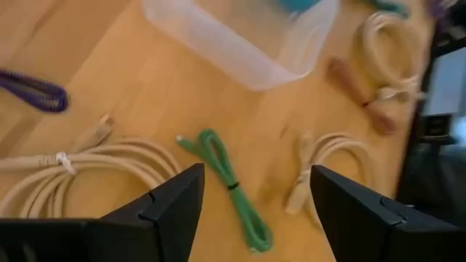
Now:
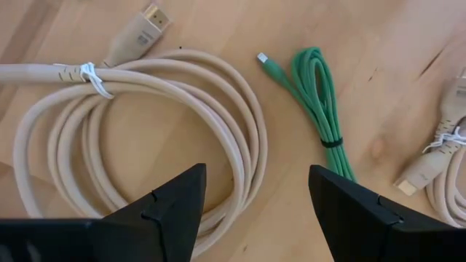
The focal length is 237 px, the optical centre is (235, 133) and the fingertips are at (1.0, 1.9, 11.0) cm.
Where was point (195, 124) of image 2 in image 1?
[137, 186]
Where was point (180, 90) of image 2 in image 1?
[126, 163]
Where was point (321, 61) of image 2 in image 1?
[214, 136]
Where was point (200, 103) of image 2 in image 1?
[140, 169]
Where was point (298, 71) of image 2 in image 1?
[202, 144]
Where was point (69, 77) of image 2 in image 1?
[46, 162]
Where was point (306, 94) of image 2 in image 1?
[210, 158]
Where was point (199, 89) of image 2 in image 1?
[139, 161]
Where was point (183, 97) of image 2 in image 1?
[128, 167]
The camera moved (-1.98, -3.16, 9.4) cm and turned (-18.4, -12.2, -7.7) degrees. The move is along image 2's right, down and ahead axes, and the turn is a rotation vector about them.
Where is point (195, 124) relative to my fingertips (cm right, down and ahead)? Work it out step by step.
Same point in image 1: (137, 186)
Lens distortion: small
Corrected for the turn = (137, 186) rotated by (18.4, 12.2, 7.7) degrees = (192, 99)
Disparity in y = 99 - 124 = -25 px
Pixels from centre = 99 - 133 = -34 px
Depth = (focal length * move down - pixels from centre * move ahead) / disparity = (237 * (-3.16) - (-34) * 9.4) / (-25) = (-748.92 - (-319.6)) / (-25) = -429.32 / (-25) = 17.2 cm
Right of the camera = (x - centre x) * depth / focal length = (195 - 235) * 17.2 / 237 = -2.9 cm
Down from the camera = (y - centre y) * depth / focal length = (124 - 133) * 17.2 / 237 = -0.7 cm
From the fingertips = (right, down, depth) - fingertips = (-2.9, -0.7, 17.2) - (1.0, 1.9, 11.0) = (-3.9, -2.6, 6.2) cm
If I closed now, would that point be between the fingertips? no
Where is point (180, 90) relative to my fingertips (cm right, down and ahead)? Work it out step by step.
Same point in image 1: (126, 163)
Lens distortion: small
Corrected for the turn = (126, 163) rotated by (18.4, 12.2, 7.7) degrees = (183, 76)
Disparity in y = 76 - 90 = -14 px
Pixels from centre = 76 - 133 = -57 px
Depth = (focal length * move down - pixels from centre * move ahead) / disparity = (237 * (-3.16) - (-57) * 9.4) / (-14) = (-748.92 - (-535.8)) / (-14) = -213.12 / (-14) = 15.2 cm
Right of the camera = (x - centre x) * depth / focal length = (180 - 235) * 15.2 / 237 = -3.5 cm
Down from the camera = (y - centre y) * depth / focal length = (90 - 133) * 15.2 / 237 = -2.8 cm
From the fingertips = (right, down, depth) - fingertips = (-3.5, -2.8, 15.2) - (1.0, 1.9, 11.0) = (-4.5, -4.7, 4.2) cm
If I closed now, would that point be between the fingertips? no
